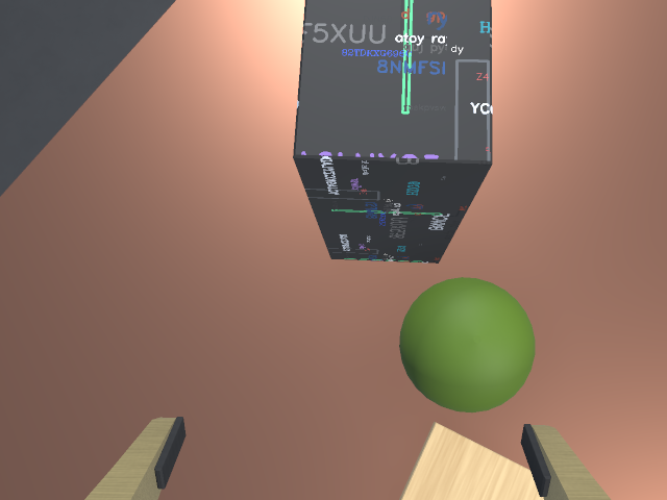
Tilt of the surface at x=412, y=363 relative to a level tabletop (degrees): 66°
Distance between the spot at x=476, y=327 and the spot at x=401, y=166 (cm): 10 centimeters
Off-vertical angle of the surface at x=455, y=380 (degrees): 53°
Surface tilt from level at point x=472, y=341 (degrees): 6°
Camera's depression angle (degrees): 77°
